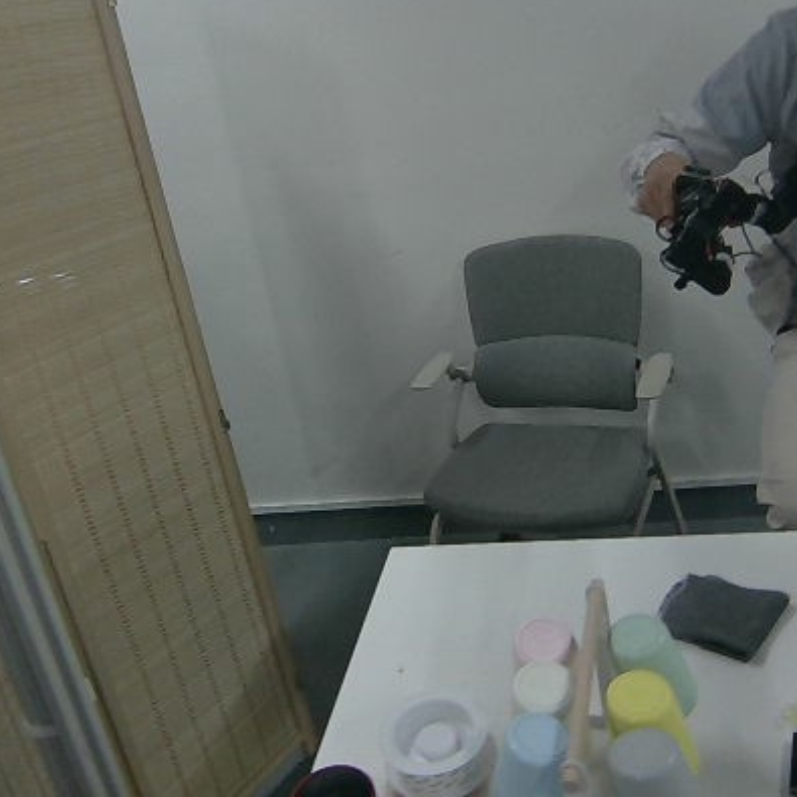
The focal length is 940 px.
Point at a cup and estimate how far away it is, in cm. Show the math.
Position in the image: (642, 644)
Opposite edges: (612, 626), (692, 680)
Size in the image = √((692 − 612)² + (680 − 626)²) = 97 px
True size ≈ 8.6 cm
Distance from the camera = focal length × true size ÷ size in the image = 940 × 8.6 ÷ 97 = 83.3 cm
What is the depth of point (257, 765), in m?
1.881
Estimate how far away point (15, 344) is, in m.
1.427
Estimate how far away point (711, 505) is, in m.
2.582
